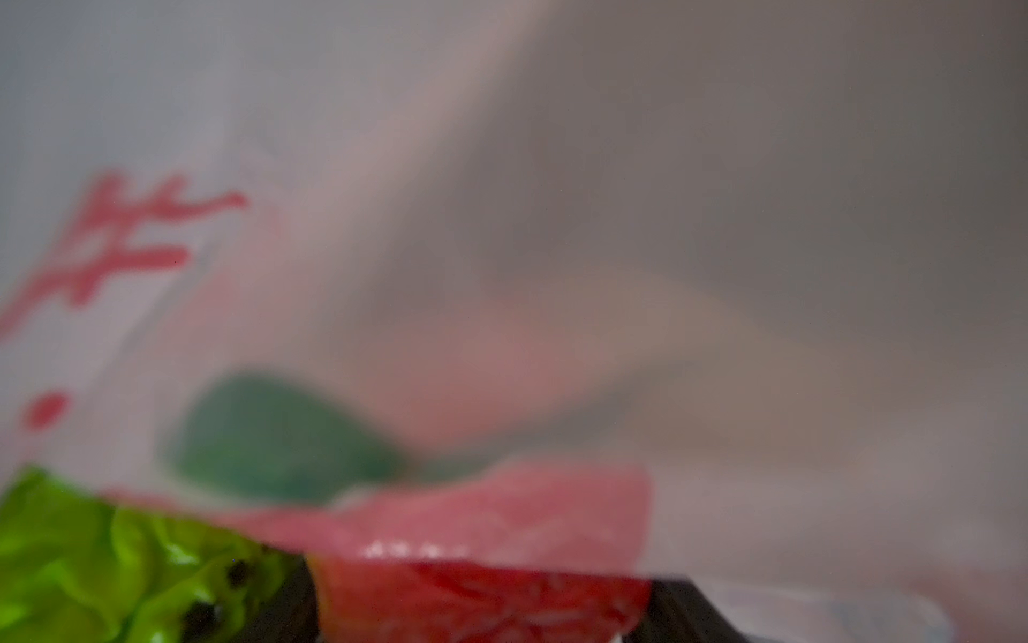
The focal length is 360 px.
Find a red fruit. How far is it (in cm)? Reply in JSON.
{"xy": [380, 601], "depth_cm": 6.2}
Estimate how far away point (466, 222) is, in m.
0.12
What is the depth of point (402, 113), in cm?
11.8
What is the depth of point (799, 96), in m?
0.12
